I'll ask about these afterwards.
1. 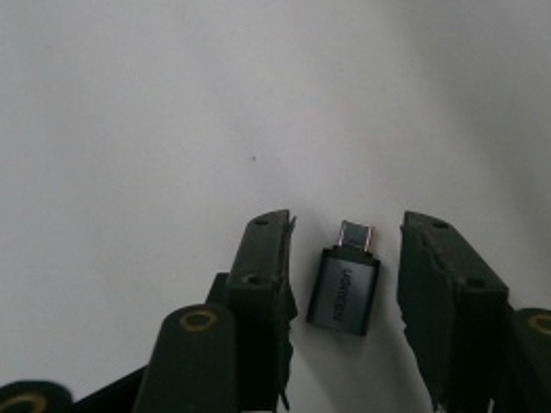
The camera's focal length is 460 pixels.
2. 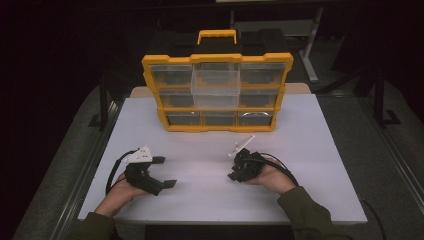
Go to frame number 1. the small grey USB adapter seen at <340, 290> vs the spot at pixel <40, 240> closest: The small grey USB adapter seen at <340, 290>
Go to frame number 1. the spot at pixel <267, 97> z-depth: 13.1 cm
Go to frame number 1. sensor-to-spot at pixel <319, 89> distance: 12.9 cm
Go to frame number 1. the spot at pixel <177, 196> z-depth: 12.6 cm
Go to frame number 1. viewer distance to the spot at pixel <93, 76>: 14.0 cm
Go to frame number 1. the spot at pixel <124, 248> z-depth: 12.4 cm
